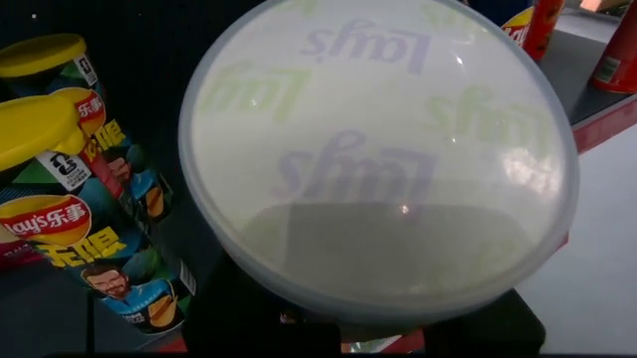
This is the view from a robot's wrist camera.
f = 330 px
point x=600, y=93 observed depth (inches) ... 18.5
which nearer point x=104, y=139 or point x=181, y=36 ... point x=104, y=139
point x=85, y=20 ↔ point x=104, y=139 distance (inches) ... 7.1
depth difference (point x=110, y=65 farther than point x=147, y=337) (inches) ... 4.9
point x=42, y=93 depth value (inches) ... 10.6
